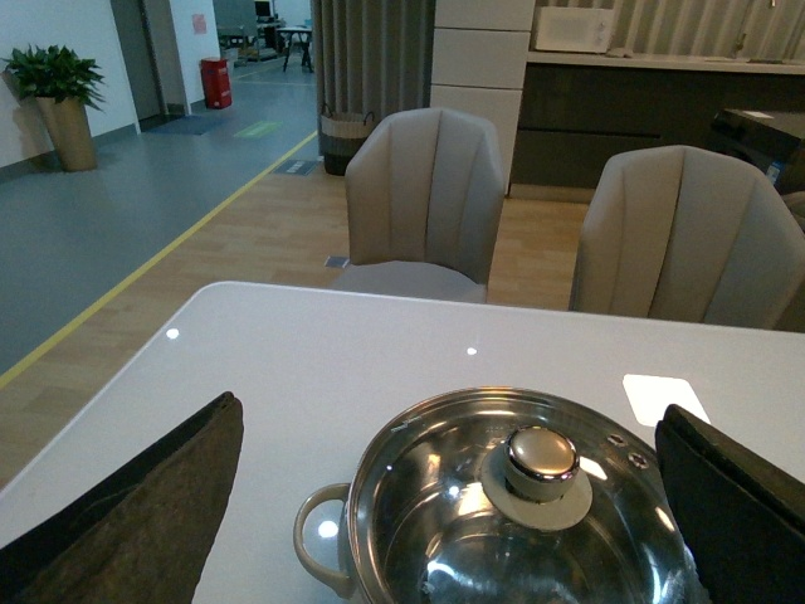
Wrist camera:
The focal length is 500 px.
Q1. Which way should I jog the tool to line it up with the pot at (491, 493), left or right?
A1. Right

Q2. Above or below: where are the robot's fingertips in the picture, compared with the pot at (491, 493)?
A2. Above

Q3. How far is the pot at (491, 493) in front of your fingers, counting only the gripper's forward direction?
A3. Approximately 0.131 m

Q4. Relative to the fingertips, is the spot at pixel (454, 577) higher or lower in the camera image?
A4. Lower

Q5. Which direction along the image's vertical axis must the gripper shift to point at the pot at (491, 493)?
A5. Down

